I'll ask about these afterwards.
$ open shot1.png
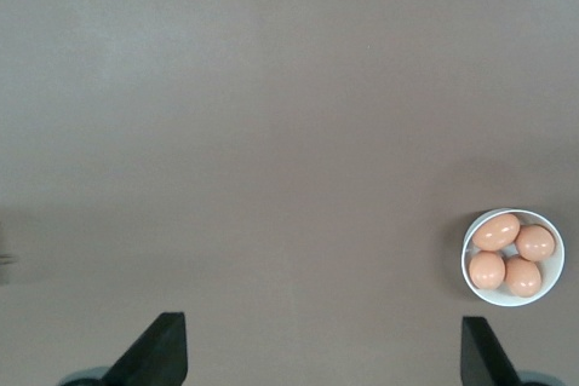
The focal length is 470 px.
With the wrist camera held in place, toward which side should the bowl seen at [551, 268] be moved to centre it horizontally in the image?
left
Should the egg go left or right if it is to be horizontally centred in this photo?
left
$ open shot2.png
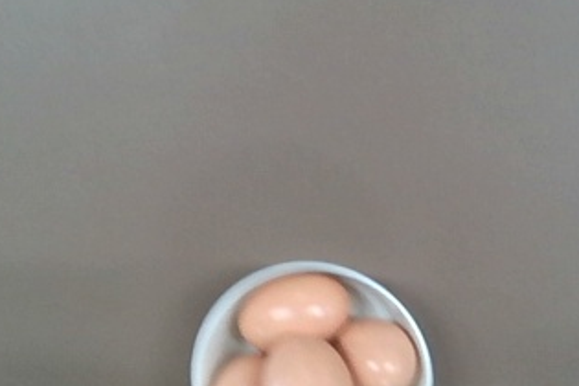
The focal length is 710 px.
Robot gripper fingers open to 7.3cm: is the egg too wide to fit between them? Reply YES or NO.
NO
